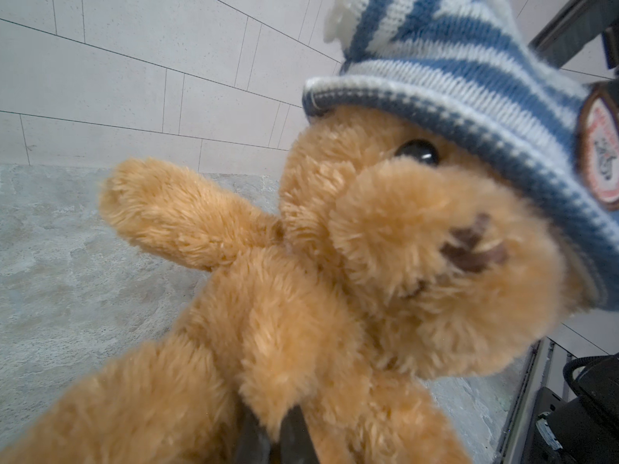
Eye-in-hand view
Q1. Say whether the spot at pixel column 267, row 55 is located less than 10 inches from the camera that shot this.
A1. no

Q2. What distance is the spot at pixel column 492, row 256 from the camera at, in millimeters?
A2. approximately 74 millimeters

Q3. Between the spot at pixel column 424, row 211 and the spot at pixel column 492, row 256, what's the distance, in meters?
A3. approximately 0.020 meters

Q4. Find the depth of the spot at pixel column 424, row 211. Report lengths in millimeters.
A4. approximately 75 millimeters

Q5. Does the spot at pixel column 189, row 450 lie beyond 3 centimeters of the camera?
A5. yes

